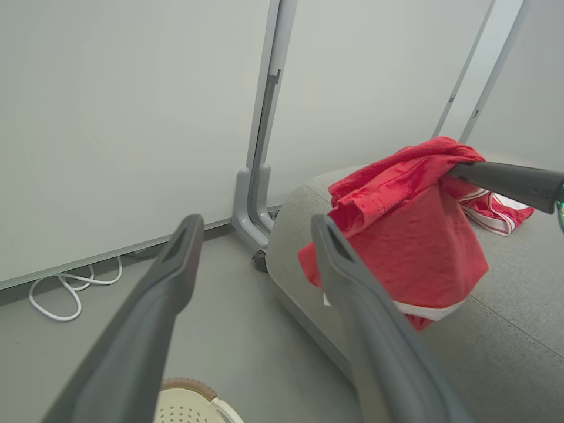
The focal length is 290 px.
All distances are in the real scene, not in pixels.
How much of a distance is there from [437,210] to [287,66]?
0.623 metres

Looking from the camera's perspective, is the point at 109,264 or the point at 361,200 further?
the point at 109,264

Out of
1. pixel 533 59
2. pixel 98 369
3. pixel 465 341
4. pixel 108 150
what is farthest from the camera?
pixel 533 59

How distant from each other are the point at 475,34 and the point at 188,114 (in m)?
1.335

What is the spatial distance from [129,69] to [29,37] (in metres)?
0.148

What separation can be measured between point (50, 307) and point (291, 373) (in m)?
0.530

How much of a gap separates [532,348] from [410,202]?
9.83 inches

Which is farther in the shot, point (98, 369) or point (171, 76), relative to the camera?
point (171, 76)

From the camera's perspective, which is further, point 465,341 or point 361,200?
point 465,341

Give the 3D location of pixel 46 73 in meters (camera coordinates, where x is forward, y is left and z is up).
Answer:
(0.414, 0.372, 0.219)

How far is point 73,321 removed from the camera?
1.873 ft

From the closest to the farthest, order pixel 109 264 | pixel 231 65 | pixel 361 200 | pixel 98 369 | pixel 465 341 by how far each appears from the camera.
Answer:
1. pixel 98 369
2. pixel 361 200
3. pixel 465 341
4. pixel 231 65
5. pixel 109 264

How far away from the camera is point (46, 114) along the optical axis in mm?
442

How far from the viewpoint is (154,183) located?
639 millimetres

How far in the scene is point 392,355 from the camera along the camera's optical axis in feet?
0.192

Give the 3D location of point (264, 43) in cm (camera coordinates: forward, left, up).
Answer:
(64.3, 3.9, 38.8)

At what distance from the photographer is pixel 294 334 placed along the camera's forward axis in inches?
25.99

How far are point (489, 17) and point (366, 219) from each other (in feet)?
5.016

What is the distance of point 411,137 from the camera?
134.8 centimetres

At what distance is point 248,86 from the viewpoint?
67.2 cm

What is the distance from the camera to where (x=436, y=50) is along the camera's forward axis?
3.607 ft

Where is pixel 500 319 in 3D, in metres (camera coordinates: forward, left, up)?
(0.336, -0.251, -0.124)

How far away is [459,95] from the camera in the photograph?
1.366m
